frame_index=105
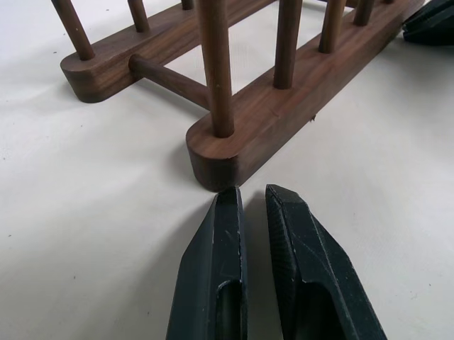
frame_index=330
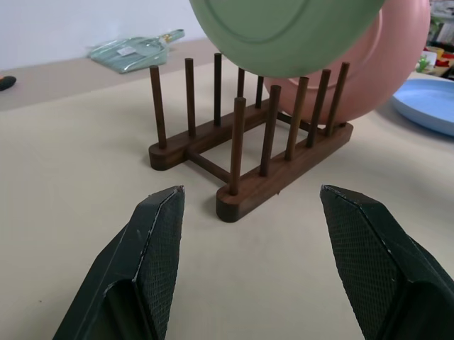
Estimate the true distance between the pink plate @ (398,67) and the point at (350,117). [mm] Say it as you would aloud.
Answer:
sixty-six millimetres
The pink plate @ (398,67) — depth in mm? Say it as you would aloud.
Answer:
two hundred sixty-four millimetres
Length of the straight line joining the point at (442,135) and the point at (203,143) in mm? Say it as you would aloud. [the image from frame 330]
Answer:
three hundred eleven millimetres
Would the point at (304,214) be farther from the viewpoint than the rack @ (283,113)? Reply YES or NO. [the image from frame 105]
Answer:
NO
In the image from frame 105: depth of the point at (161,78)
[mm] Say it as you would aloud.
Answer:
one hundred forty-three millimetres
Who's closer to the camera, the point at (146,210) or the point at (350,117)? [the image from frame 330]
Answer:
the point at (146,210)
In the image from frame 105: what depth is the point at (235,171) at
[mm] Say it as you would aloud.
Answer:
one hundred two millimetres
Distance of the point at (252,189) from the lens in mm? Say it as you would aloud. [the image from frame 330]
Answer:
two hundred twenty-six millimetres
